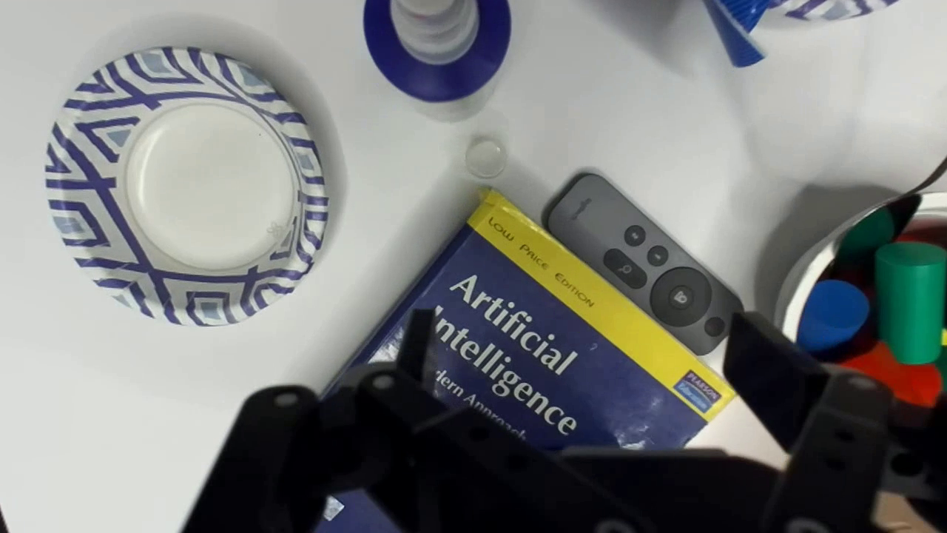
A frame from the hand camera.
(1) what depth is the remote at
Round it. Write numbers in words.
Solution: thirty-three centimetres
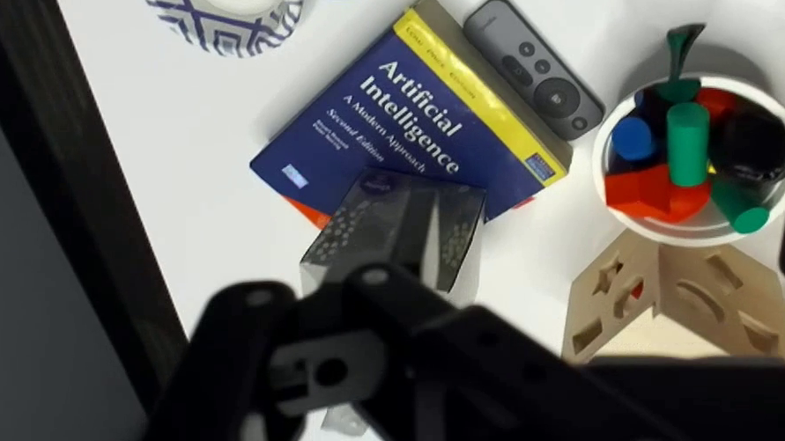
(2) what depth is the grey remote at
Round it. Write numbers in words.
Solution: fifty-three centimetres
